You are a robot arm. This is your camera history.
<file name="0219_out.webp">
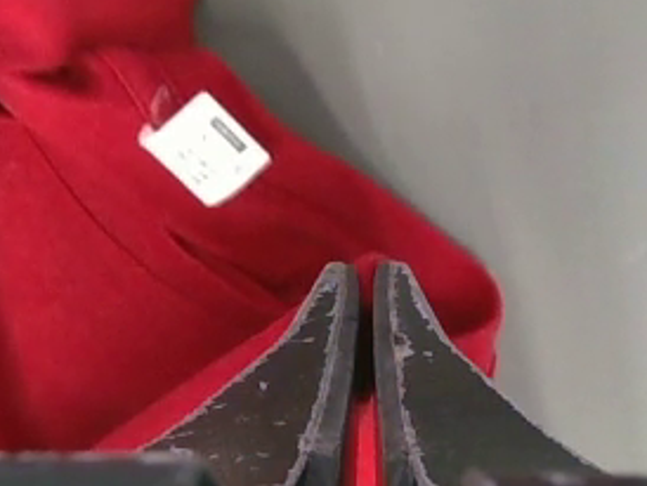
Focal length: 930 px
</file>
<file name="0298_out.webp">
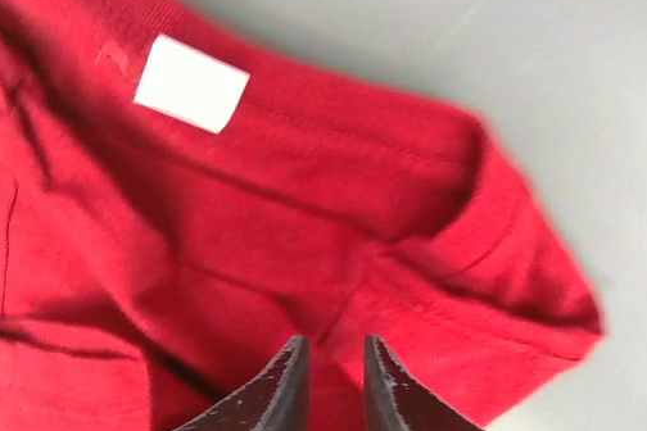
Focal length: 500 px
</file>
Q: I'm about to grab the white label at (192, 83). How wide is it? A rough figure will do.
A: 3 cm.
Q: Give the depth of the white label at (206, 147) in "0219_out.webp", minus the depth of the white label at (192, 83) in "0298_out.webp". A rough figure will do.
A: 8 cm.
